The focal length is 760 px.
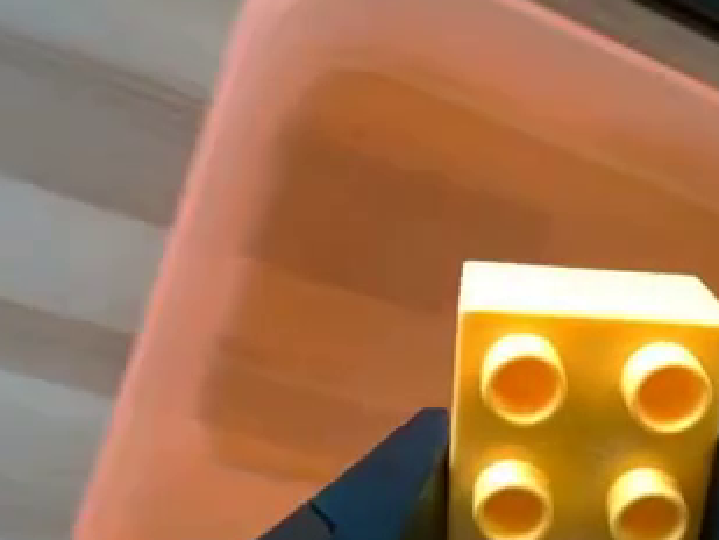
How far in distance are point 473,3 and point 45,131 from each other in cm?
10.9

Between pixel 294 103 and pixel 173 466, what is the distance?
0.095m

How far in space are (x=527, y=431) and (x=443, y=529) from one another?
17 mm

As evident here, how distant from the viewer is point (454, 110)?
193 mm

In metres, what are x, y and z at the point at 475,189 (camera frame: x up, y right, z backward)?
(0.021, 0.031, -0.197)

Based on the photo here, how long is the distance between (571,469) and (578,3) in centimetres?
14.9

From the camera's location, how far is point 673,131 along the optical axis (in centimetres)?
16.2

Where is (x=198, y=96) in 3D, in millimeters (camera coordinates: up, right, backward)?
(41, -37, -192)

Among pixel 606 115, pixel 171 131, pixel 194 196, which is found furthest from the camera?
pixel 171 131

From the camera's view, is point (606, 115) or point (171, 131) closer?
point (606, 115)

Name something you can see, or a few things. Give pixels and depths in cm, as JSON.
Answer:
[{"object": "yellow block", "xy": [589, 469], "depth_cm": 8.5}]

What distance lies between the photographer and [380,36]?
17.9cm

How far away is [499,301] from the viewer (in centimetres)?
8.6

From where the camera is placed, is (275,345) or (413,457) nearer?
(413,457)

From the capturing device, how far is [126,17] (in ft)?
0.619

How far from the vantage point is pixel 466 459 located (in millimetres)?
87

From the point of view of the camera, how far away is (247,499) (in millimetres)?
200

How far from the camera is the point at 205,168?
0.419 feet
